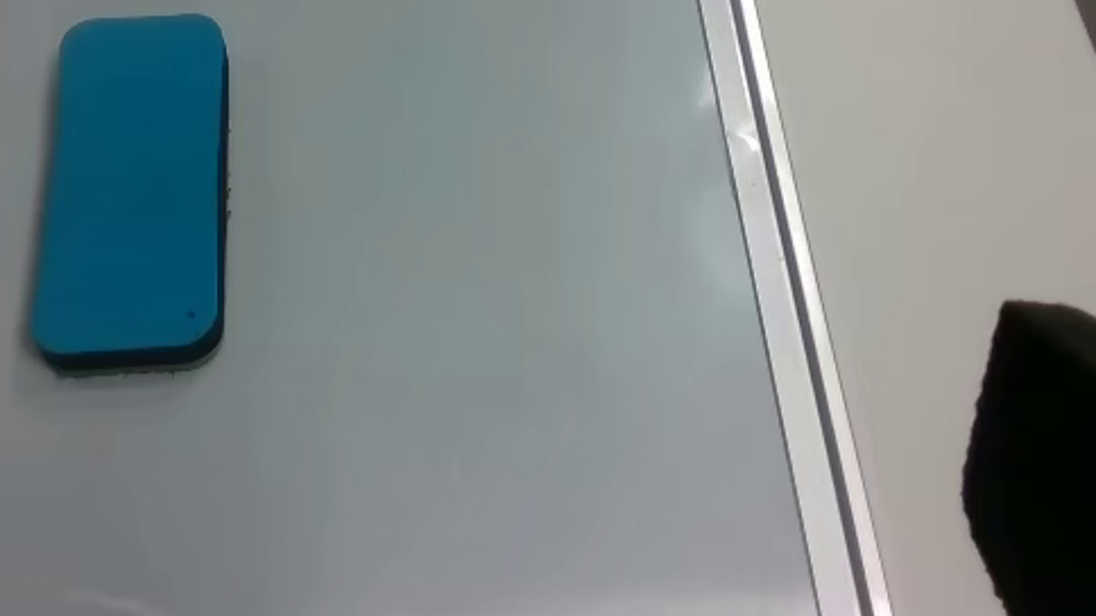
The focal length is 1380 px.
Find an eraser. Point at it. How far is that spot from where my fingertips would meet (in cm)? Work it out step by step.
Where the fingertips would meet: at (404, 447), depth: about 12.0 cm
Eraser: at (134, 191), depth: about 45.0 cm
Ahead = object depth - fingertip depth = 45.0 - 12.0 = 33.0 cm
Right of the fingertips: about -8.1 cm
Down from the fingertips: about -0.1 cm
Straight-line distance = sqrt(ahead^2 + right^2 + down^2) = sqrt(33.0^2 + (-8.1)^2 + (-0.1)^2) = 34.0 cm
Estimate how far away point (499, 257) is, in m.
0.448
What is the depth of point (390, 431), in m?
0.410
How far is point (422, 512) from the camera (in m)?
0.394
